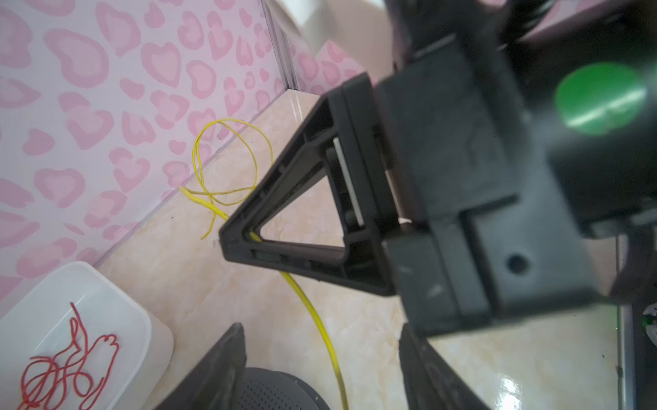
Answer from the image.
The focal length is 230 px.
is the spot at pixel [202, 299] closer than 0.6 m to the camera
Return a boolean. true
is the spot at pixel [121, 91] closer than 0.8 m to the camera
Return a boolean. true
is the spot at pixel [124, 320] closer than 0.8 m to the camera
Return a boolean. true
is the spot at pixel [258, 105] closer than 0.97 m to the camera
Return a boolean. true
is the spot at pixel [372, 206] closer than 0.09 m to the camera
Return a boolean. true
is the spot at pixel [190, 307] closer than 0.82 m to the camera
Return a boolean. true
